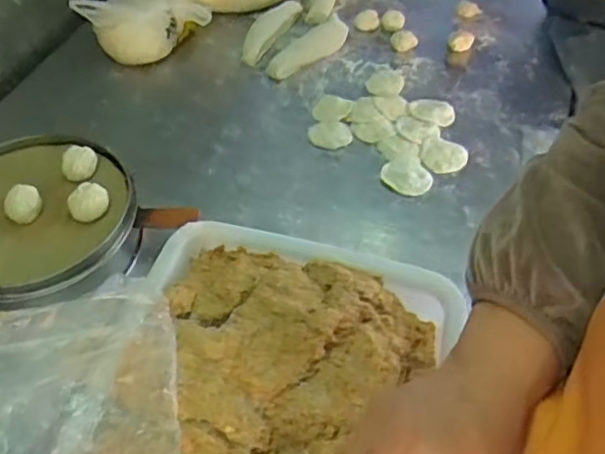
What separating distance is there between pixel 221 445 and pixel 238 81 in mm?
617

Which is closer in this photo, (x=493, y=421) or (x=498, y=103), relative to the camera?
(x=493, y=421)

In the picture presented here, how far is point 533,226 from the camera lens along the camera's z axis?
0.373 meters

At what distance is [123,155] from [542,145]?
22.02 inches

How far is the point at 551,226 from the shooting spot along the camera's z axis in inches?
14.58

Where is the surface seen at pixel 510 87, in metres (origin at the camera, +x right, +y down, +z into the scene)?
(0.299, -0.203, 0.925)

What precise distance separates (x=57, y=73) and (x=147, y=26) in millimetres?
178

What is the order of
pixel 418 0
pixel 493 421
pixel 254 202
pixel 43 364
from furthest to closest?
pixel 418 0 → pixel 254 202 → pixel 43 364 → pixel 493 421

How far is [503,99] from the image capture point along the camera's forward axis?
903mm

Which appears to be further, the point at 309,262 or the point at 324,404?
the point at 309,262

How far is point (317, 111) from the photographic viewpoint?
34.56 inches

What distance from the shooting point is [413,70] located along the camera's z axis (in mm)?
958

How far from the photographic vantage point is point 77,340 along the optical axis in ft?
1.544

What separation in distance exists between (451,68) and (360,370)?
23.98 inches

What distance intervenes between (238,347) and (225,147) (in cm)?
41.7

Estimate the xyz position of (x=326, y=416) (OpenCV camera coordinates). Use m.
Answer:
(0.017, 0.145, 0.479)

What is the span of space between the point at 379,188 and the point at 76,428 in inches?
19.22

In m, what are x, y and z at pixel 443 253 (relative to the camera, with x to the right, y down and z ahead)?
(0.159, 0.029, 0.719)

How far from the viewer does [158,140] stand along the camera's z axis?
85.1cm

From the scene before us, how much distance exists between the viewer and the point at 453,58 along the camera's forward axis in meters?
0.982

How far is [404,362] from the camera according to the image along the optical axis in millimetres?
524

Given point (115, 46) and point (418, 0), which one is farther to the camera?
point (418, 0)

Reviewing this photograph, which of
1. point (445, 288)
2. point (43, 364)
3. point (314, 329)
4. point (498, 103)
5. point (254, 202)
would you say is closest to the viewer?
point (43, 364)
